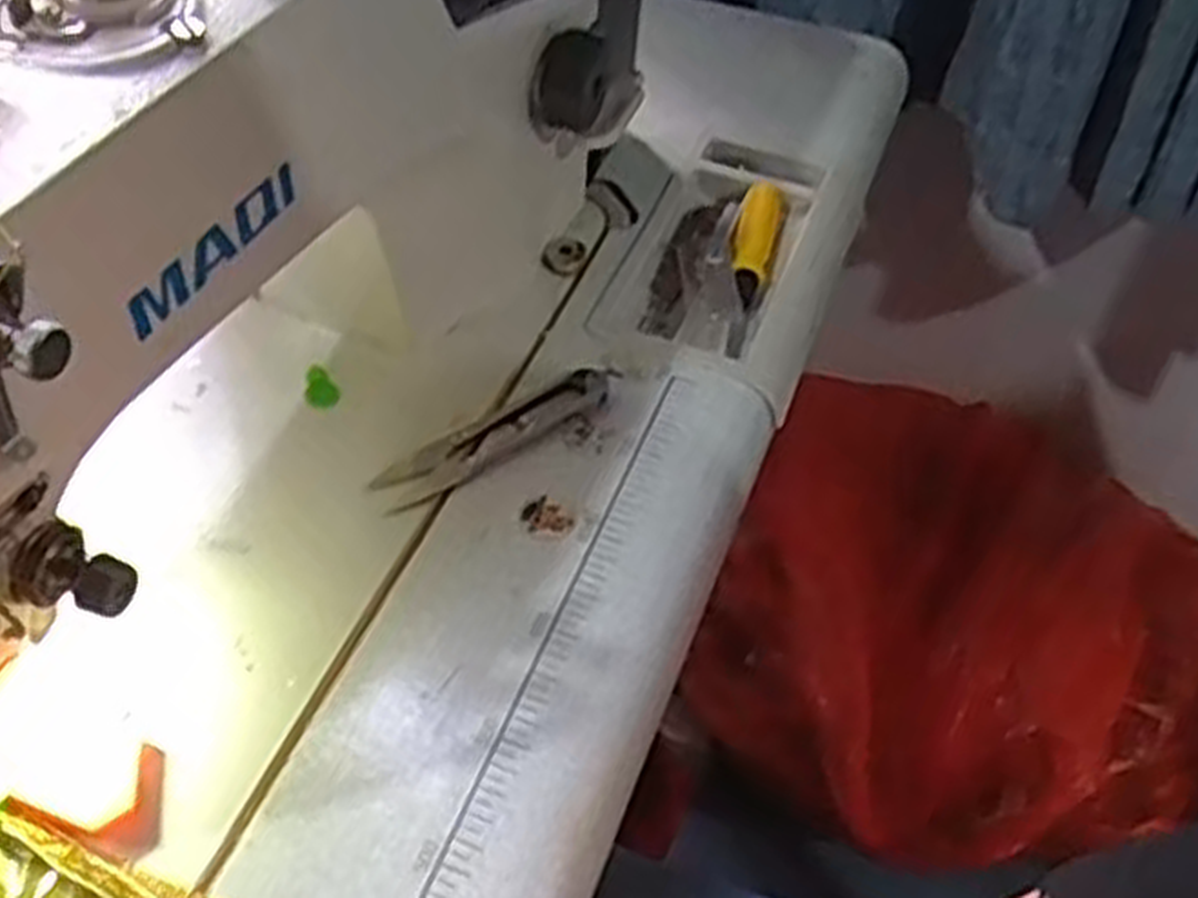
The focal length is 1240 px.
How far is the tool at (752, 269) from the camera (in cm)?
63.6
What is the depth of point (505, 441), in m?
0.547
